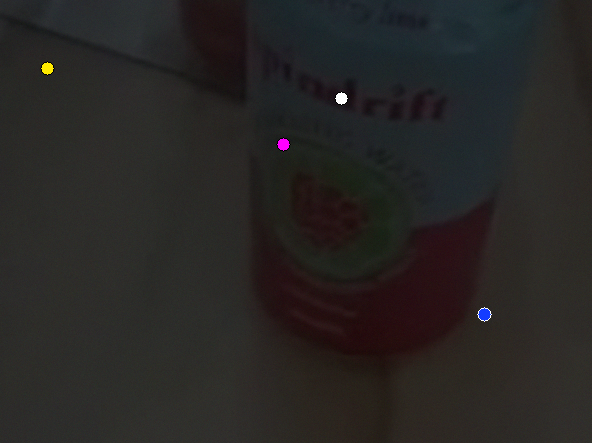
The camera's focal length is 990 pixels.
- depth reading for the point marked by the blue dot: 29.6 cm
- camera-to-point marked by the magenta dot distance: 24.2 cm
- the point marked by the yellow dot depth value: 36.8 cm
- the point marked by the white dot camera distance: 22.2 cm
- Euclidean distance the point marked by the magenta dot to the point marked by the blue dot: 9.2 cm
